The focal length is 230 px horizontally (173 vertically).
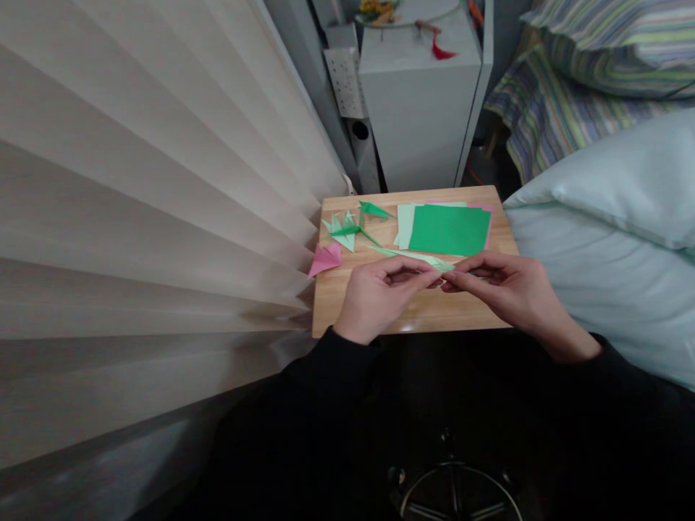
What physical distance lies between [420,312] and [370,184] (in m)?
0.715

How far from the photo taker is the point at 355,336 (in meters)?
0.213

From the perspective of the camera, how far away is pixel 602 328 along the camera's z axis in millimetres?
254

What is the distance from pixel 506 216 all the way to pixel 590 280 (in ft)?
0.748

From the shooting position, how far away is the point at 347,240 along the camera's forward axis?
497 millimetres

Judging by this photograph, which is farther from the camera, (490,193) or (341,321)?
(490,193)

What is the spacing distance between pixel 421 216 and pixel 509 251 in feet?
0.672

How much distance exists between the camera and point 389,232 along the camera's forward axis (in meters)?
0.485

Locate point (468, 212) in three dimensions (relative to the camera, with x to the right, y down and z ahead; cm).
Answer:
(25.5, -13.9, 44.9)

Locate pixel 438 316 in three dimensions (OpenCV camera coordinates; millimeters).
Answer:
(156, 131, 375)

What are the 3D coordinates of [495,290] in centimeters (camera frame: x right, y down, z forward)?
(13.0, 3.6, 17.9)

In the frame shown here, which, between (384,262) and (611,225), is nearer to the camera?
(384,262)

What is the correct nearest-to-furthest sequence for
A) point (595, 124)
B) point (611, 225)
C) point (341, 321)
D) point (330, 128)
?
point (341, 321), point (611, 225), point (595, 124), point (330, 128)

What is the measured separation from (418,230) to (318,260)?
0.217 meters

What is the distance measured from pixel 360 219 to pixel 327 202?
111 millimetres

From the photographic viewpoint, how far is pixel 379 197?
0.536 m

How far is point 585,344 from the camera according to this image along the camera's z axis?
0.498 feet

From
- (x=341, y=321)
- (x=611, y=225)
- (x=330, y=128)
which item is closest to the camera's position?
(x=341, y=321)

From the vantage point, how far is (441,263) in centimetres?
23.3

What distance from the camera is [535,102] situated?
20.87 inches

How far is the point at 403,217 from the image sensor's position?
19.27 inches

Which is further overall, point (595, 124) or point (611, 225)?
point (595, 124)

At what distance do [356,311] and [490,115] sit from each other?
1.266m
